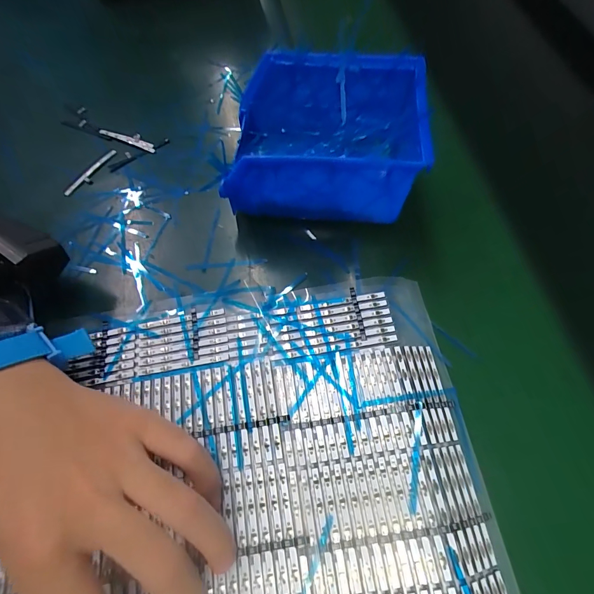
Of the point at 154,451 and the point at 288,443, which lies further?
the point at 288,443

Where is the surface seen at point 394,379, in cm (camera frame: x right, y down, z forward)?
(6.2, 5.2, 22.5)

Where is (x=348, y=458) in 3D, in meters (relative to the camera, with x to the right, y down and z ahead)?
(0.030, 0.095, 0.209)

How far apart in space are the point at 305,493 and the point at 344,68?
0.286 meters

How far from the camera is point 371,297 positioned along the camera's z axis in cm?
25.1

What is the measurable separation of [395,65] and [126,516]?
1.069 ft

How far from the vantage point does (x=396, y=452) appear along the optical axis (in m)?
0.207

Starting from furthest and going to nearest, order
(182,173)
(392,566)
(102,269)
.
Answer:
(182,173) > (102,269) > (392,566)

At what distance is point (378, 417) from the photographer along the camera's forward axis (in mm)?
216

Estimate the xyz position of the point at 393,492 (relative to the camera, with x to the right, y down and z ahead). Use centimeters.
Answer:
(5.4, 11.0, 19.9)

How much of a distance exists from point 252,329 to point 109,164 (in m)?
0.212

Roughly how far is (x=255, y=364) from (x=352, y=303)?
79mm

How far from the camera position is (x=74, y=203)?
30.7 cm

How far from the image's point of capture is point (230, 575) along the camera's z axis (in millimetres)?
186

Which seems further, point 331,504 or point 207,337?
point 207,337

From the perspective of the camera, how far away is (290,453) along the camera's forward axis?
0.691 feet

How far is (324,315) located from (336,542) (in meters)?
0.133

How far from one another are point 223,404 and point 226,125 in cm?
26.2

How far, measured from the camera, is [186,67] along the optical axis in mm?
515

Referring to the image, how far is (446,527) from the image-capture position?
0.189 metres

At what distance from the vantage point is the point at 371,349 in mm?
235

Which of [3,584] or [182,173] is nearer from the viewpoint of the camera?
[3,584]

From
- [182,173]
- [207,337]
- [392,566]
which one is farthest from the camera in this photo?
[182,173]
